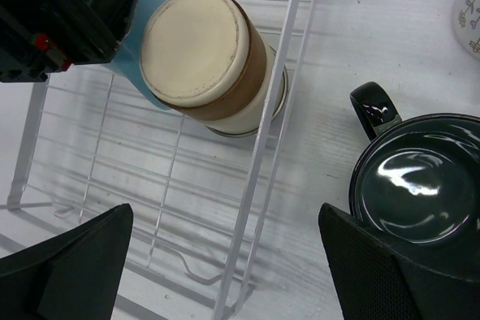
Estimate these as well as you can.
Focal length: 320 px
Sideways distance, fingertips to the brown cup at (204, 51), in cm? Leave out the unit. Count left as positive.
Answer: 1.0
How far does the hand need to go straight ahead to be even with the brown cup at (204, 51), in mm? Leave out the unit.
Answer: 67
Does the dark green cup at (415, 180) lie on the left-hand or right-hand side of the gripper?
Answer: right
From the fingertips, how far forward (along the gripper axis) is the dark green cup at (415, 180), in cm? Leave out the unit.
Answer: 5.7
